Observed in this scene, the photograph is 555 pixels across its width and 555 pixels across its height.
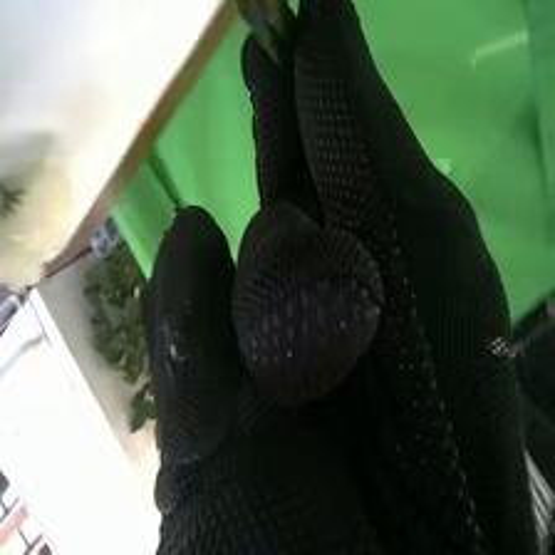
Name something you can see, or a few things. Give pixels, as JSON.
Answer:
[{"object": "green stem", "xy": [263, 21]}]

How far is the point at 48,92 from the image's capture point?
8.16 inches

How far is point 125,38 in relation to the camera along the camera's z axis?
223 millimetres
